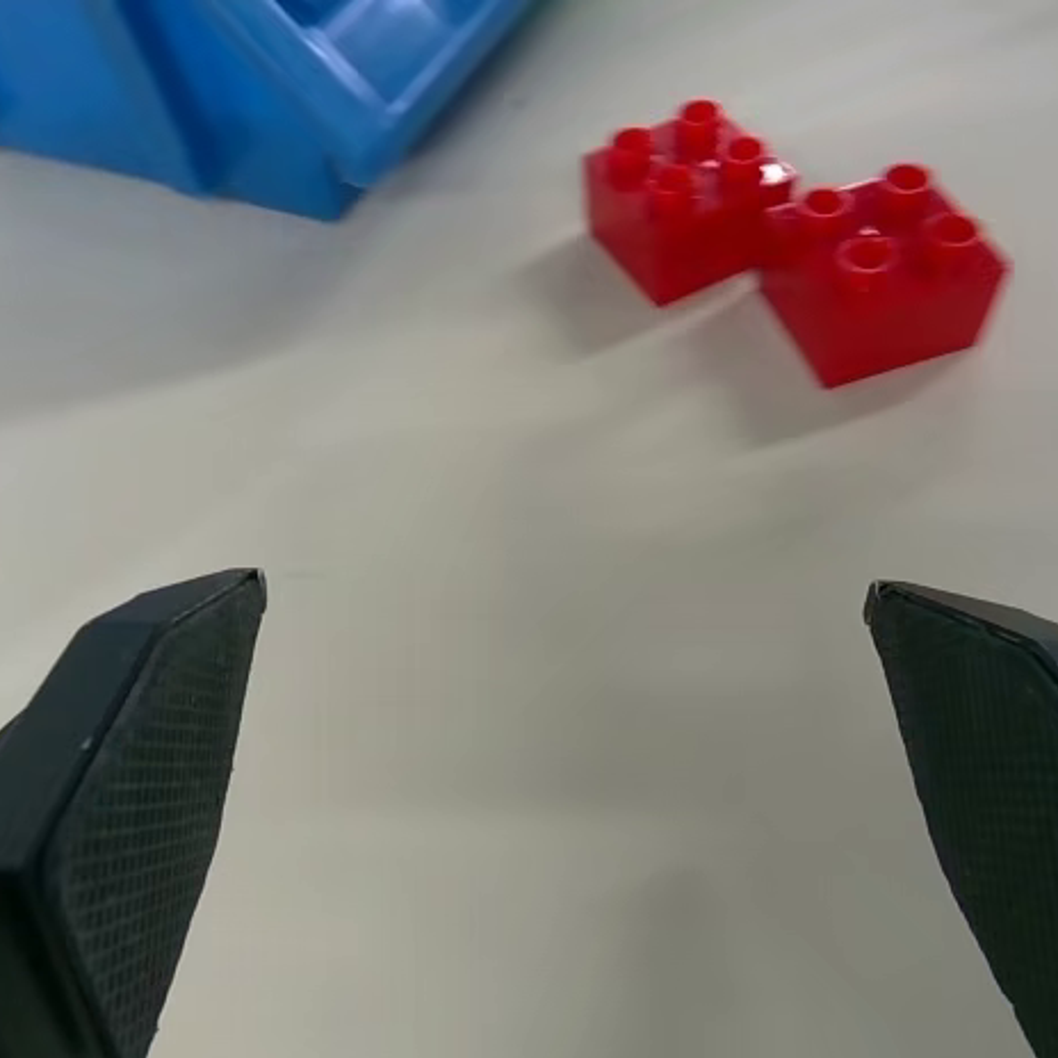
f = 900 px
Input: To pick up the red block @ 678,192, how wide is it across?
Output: 1.7 inches
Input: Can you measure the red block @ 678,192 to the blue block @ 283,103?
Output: Looks like 3.4 inches.
